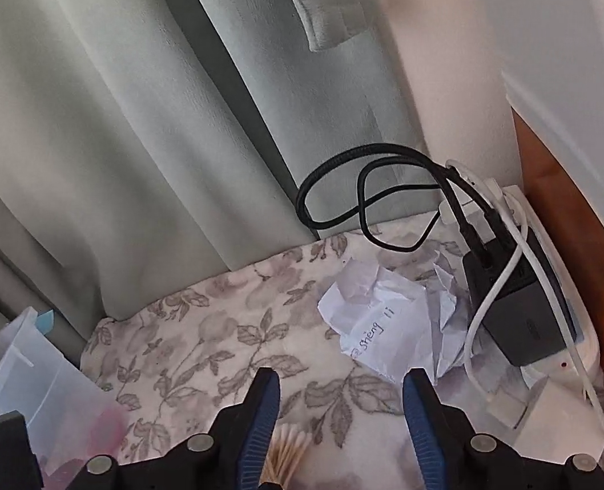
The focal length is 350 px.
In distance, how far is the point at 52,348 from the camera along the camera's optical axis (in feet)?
0.893

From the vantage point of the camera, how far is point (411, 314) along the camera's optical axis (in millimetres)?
173

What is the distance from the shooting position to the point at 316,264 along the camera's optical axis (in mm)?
361

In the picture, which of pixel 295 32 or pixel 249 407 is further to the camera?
pixel 295 32

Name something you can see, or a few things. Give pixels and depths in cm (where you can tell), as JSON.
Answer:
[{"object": "paper ball", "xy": [389, 327], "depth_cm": 17.7}, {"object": "black charger", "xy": [514, 316], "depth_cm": 13.3}, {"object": "swab bag", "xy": [289, 458], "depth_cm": 20.7}, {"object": "power strip", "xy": [583, 347]}]

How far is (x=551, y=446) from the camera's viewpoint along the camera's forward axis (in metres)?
0.111

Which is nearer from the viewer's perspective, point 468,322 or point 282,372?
point 468,322

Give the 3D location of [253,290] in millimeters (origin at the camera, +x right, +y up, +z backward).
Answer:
(-53, -49, -383)

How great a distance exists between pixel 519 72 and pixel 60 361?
1.455 ft

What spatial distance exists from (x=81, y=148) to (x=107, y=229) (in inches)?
4.10

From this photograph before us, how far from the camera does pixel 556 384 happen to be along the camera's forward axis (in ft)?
0.425

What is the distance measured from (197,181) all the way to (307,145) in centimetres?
10.6

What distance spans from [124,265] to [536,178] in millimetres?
460

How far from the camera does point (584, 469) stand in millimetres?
49

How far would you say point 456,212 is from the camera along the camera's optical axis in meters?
0.133

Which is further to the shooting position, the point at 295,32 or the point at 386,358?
the point at 295,32

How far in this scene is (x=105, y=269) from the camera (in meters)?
0.429

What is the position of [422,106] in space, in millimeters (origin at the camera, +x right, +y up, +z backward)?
(104, 127, -286)
